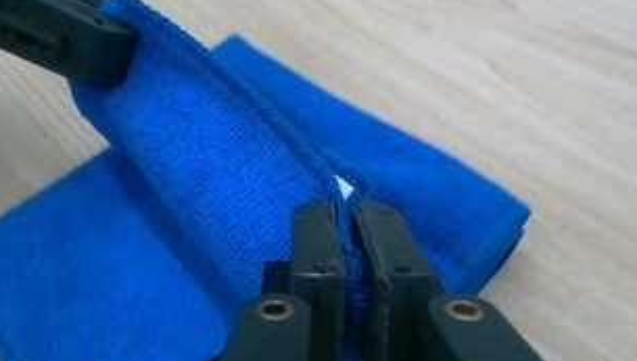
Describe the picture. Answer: Black gripper jaws pinch a folded blue cloth on a light wood-grain surface, with another black device at the upper left.
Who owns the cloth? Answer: Can't tell from the photo.
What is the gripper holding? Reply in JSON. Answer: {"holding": "blue cloth"}
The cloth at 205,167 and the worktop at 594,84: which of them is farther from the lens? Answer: the worktop
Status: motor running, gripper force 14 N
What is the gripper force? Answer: The gripper force is 14 N.
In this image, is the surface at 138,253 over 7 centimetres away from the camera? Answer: yes
